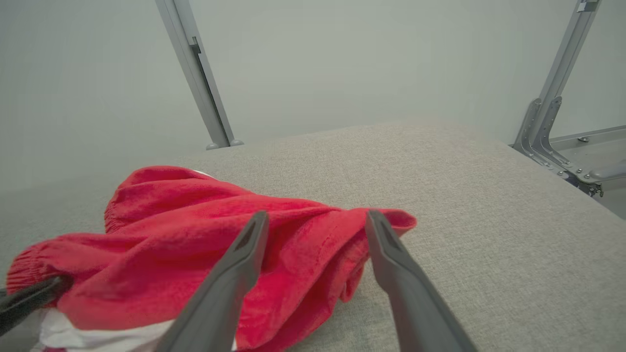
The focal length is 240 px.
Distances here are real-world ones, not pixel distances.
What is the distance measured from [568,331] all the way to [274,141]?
0.378 meters

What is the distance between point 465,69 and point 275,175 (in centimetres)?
68.5

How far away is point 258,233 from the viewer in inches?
3.57

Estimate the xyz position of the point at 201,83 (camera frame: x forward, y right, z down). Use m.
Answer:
(0.620, -0.286, -0.289)

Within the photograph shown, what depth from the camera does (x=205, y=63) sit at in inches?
23.08

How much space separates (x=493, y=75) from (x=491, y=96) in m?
0.065

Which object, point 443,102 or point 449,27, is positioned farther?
point 443,102

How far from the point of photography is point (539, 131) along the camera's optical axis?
781 mm

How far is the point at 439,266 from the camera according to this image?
0.182 meters

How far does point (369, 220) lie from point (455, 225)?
15.4cm

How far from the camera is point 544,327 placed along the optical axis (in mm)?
140

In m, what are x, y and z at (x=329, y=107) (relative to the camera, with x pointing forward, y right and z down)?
(0.689, 0.049, -0.251)

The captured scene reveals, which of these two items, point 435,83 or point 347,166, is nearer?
point 347,166

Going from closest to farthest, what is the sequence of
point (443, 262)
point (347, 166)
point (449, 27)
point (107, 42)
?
point (443, 262) → point (347, 166) → point (107, 42) → point (449, 27)

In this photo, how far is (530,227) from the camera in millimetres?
203

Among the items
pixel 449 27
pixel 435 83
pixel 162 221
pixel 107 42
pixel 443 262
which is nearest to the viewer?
pixel 162 221

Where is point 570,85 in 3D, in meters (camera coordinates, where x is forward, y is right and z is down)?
(0.687, 0.779, -0.332)

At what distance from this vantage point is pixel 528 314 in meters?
0.148

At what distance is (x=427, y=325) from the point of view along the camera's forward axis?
6.0 centimetres

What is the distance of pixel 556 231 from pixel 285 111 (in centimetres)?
62.1

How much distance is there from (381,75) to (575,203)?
0.549 metres

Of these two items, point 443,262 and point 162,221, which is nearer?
point 162,221

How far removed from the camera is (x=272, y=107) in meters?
0.670
